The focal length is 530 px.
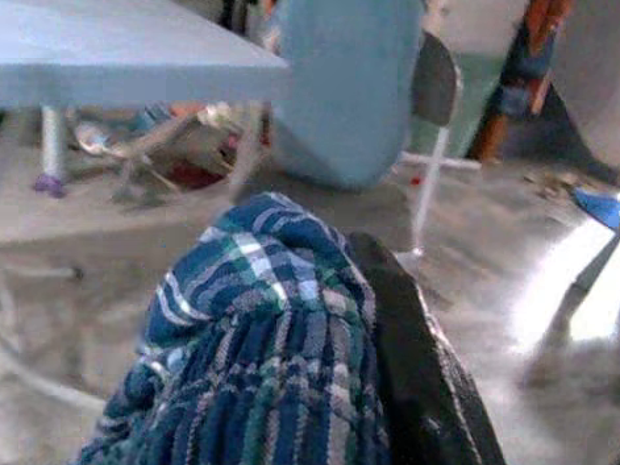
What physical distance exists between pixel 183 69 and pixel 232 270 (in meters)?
0.479

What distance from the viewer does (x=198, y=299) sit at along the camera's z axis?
0.085m

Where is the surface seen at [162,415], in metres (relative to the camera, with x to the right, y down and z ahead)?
(-0.020, 0.024, 0.069)

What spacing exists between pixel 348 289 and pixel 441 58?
1133 millimetres

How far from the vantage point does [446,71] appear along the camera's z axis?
3.644 feet

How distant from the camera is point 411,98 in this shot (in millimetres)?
1080

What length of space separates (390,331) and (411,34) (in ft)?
3.500

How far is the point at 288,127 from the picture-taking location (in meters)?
1.081

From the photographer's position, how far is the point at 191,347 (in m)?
0.086

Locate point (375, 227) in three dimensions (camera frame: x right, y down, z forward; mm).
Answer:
(118, -9, 996)

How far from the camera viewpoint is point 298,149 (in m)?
1.094

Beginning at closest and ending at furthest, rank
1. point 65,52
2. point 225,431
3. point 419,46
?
point 225,431, point 65,52, point 419,46

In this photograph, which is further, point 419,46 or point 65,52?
point 419,46

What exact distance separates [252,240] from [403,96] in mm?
1027

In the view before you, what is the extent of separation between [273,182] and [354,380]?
3.347 feet

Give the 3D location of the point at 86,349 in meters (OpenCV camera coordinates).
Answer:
(-0.472, 0.247, 1.082)

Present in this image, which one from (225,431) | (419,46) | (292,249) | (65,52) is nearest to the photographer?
(225,431)

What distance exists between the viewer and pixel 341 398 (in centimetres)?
6.5

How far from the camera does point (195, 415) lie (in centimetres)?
6.7

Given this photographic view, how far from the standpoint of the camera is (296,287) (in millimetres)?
78

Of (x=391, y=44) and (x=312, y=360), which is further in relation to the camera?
(x=391, y=44)
